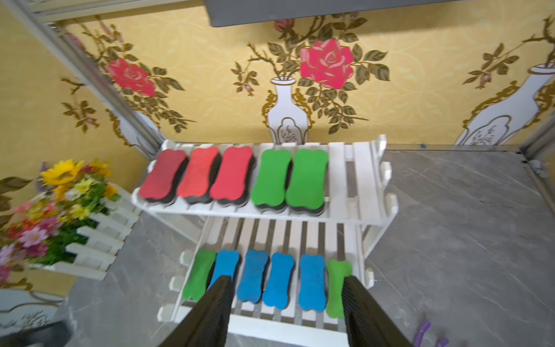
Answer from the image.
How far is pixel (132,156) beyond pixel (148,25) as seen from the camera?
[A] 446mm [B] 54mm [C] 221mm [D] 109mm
[C] 221mm
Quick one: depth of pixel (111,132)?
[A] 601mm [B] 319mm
[A] 601mm
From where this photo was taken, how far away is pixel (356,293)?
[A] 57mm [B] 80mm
[B] 80mm
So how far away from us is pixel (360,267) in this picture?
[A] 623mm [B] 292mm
[B] 292mm
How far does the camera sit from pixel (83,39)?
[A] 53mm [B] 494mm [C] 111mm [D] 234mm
[B] 494mm
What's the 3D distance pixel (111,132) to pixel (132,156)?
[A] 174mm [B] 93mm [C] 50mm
[B] 93mm
